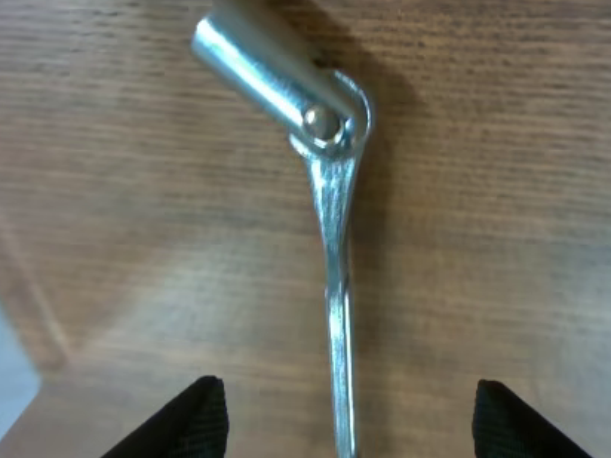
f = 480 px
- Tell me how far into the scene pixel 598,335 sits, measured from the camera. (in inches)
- 4.3 inches.
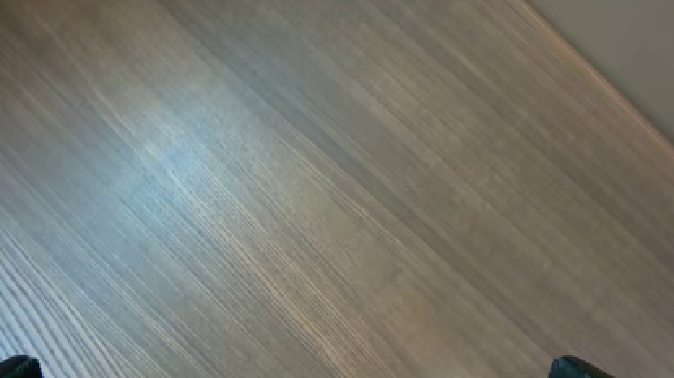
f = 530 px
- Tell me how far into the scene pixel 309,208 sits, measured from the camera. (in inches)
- 18.2 inches.
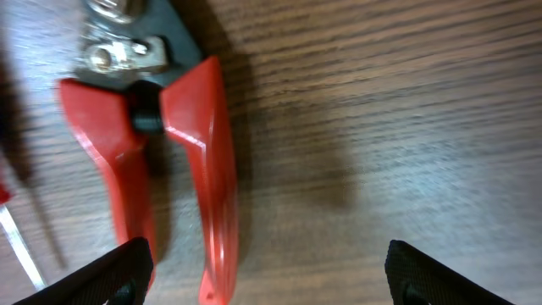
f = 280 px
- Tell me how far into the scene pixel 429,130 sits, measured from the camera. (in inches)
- 3.9 inches.
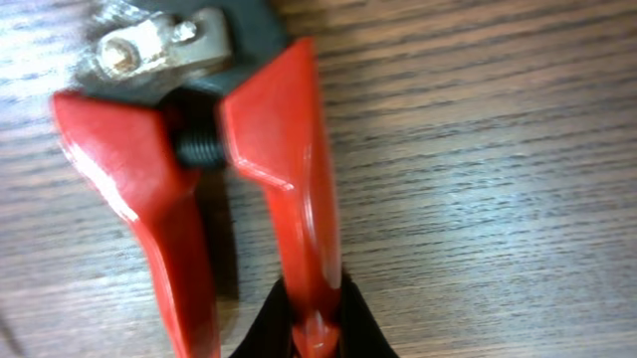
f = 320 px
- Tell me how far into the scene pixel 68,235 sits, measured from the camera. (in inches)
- 3.4 inches.
